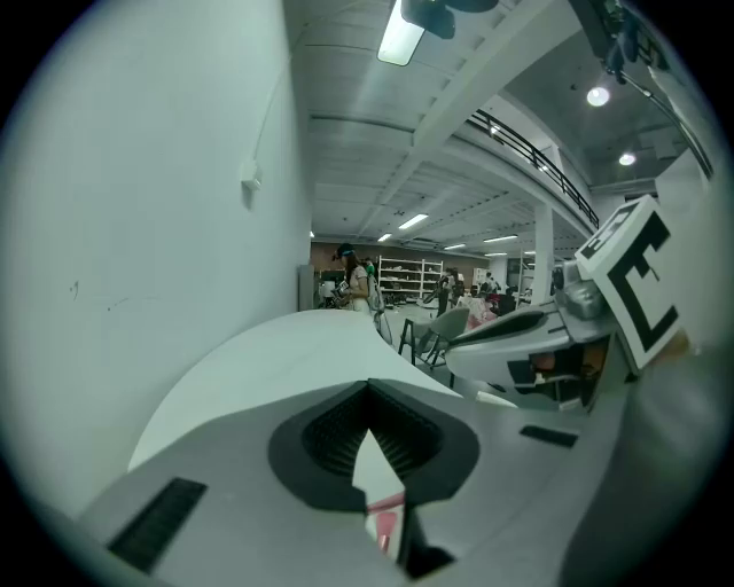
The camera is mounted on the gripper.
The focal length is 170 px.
nearer to lens (the surface at (x=315, y=242) / the surface at (x=471, y=326)):
The surface at (x=471, y=326).
3D dist the surface at (x=471, y=326) to the surface at (x=479, y=221):
9.1 ft.
depth to the surface at (x=240, y=337):
1.7 ft.
more distant of the surface at (x=424, y=248) / the surface at (x=479, y=221):
The surface at (x=424, y=248).
distance camera to the surface at (x=348, y=181):
8.7 ft.
the surface at (x=235, y=370) camera distance:
1.1 ft.
est. distance the surface at (x=315, y=242) to the surface at (x=235, y=370):
16.9 ft.
